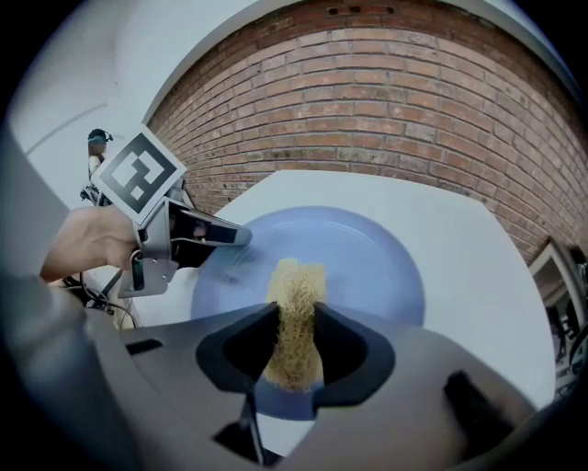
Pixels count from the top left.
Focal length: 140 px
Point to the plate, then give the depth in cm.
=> (x=367, y=268), 16.2cm
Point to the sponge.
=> (x=295, y=323)
